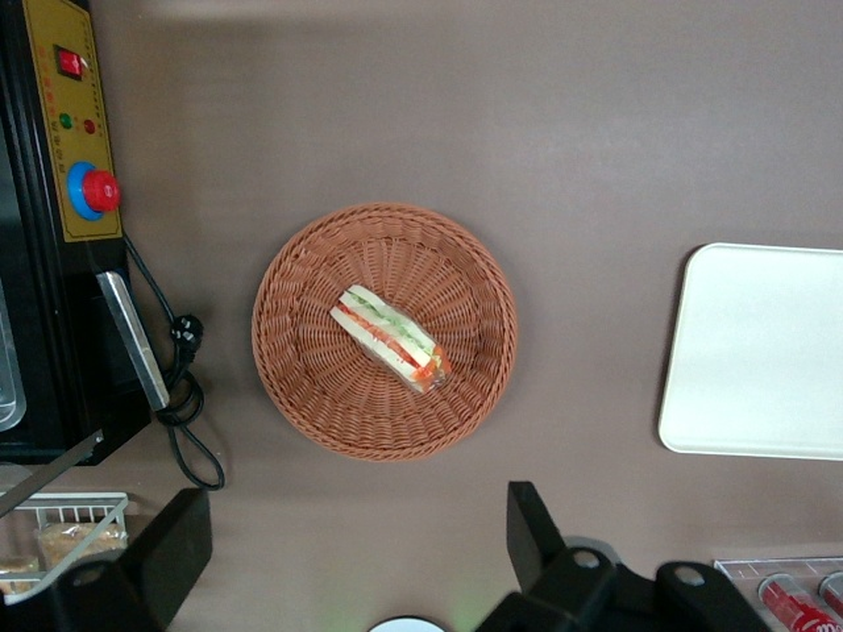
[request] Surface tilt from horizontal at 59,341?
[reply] Around 46 degrees.
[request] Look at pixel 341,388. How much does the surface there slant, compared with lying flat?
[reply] Around 3 degrees.
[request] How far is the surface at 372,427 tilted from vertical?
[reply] Around 48 degrees.
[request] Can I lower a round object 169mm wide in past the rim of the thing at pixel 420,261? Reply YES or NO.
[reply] YES.
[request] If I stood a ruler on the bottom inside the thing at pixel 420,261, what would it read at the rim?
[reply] Around 40mm.
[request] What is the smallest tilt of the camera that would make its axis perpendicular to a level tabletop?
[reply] Around 12 degrees.
